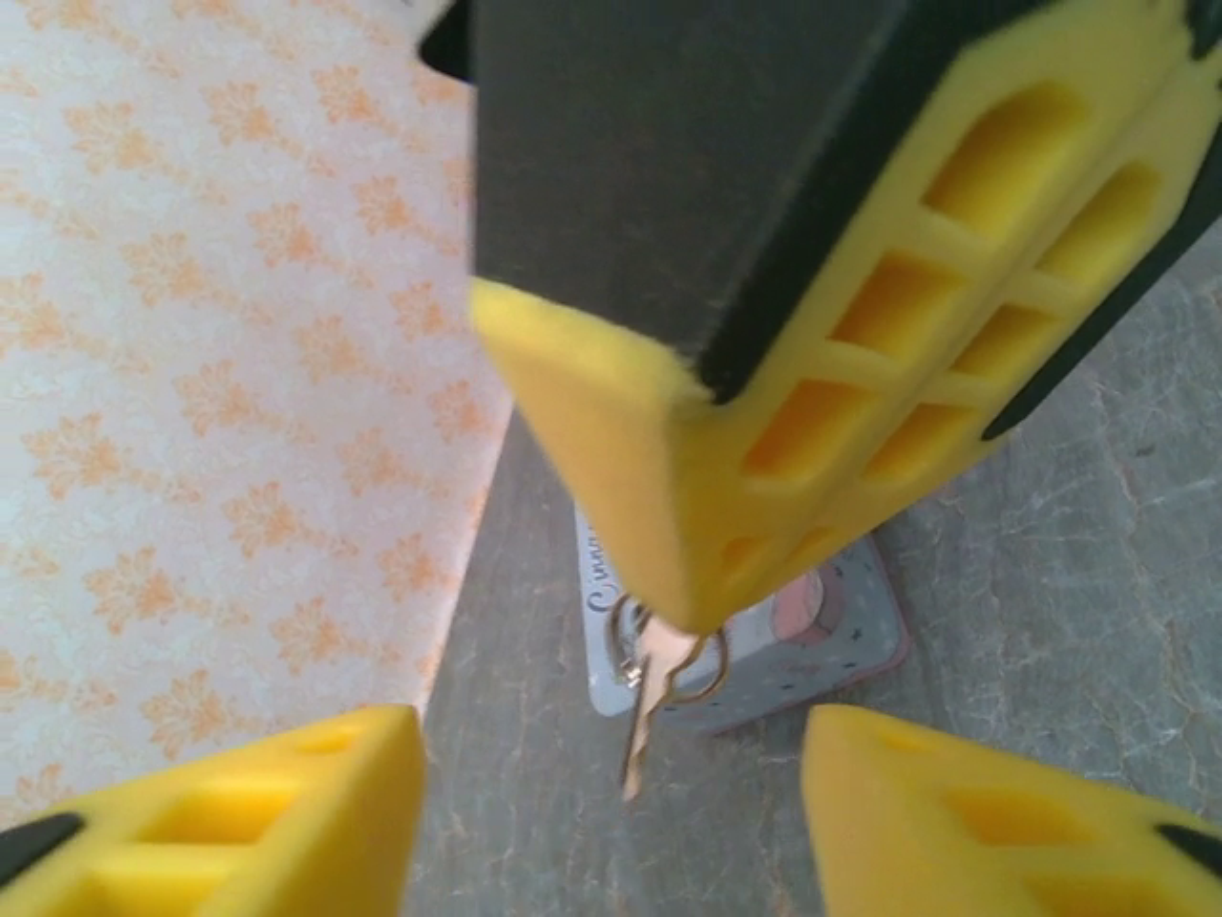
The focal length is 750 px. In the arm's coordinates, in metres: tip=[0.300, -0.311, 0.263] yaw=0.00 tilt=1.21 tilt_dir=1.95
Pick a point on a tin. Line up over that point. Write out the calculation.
Tin: pixel (850, 640)
Spot straight below the gripper: (1170, 880)
Gap right in the image ~ -0.070 m
Gap up in the image ~ 0.086 m
Image right, in the arm's axes = (cos(yaw), sin(yaw)) = (cos(0.00), sin(0.00)) = (1.000, 0.000)
Image up, in the arm's axes = (-sin(yaw), cos(yaw)) = (0.000, 1.000)
Move = gap right * image right + gap up * image up = -0.070 * (1.000, 0.000) + 0.086 * (0.000, 1.000) = (-0.070, 0.086) m
Target = tip + move = (0.300, -0.311) + (-0.070, 0.086) = (0.230, -0.225) m
Distance to move = sqrt((-0.070)**2 + 0.086**2) = 0.111 m
Lined up already (within 0.02 m)? 0.111 >= 0.02, so no
